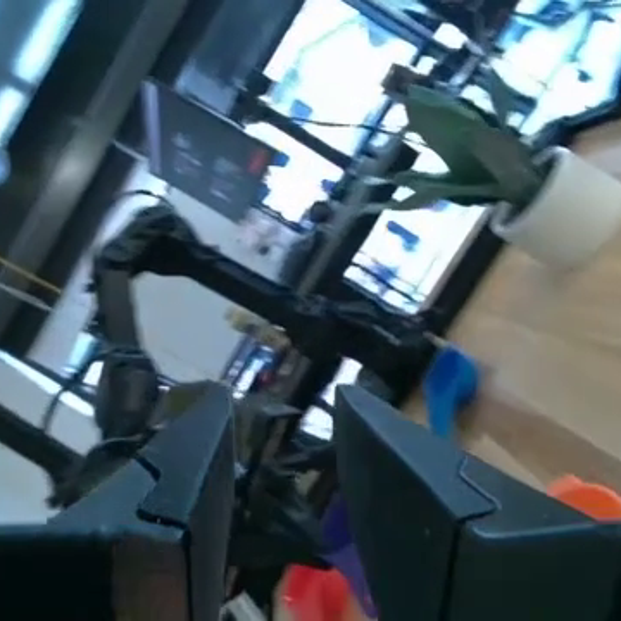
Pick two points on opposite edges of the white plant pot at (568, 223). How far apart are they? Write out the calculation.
Physical size ~ 7.8 cm
Edges: (541, 191), (601, 247)
Size in pixels = sqrt((601 - 541)**2 + (247 - 191)**2) = 82 px
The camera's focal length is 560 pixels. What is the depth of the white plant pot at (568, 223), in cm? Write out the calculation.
Distance from the camera = focal length * physical size / size in pixels = 560 * 7.8 / 82 = 53.3 cm
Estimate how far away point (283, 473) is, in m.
0.481
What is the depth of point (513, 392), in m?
0.512
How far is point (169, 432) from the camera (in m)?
0.082
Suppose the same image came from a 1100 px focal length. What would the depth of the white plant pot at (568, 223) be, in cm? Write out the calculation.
Distance from the camera = focal length * physical size / size in pixels = 1100 * 7.8 / 82 = 104.6 cm
